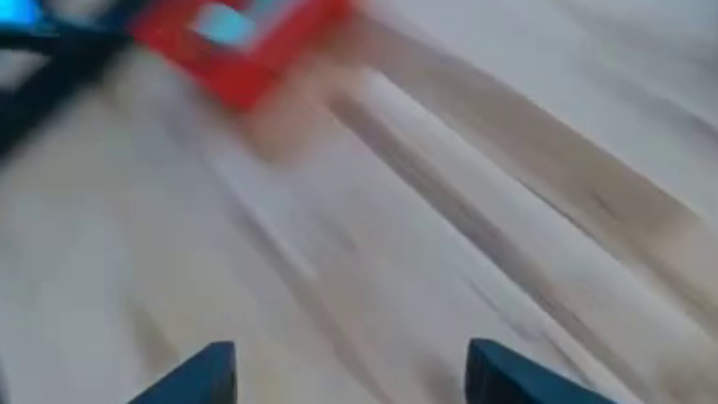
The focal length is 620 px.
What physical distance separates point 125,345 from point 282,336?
12.1 centimetres

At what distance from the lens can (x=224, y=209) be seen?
1.448 ft

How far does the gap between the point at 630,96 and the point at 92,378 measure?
38.3 cm

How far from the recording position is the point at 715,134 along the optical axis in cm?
34.7

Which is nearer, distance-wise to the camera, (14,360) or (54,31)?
(14,360)

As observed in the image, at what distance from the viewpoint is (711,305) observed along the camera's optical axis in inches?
11.92

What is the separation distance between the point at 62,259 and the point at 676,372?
1.397ft

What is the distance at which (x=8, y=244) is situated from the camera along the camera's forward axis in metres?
0.509

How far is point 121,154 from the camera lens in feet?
1.692

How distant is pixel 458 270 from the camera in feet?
1.164

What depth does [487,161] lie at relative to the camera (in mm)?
386

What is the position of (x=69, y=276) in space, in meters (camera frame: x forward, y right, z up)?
(0.463, -0.226, -0.058)

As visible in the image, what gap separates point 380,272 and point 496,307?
72 mm

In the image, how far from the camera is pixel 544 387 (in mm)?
85

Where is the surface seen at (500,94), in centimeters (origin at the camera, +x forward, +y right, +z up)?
(40.9, 8.8, 6.6)

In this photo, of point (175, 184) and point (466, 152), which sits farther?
point (175, 184)

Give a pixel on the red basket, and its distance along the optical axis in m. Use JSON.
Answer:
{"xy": [247, 0], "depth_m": 0.527}
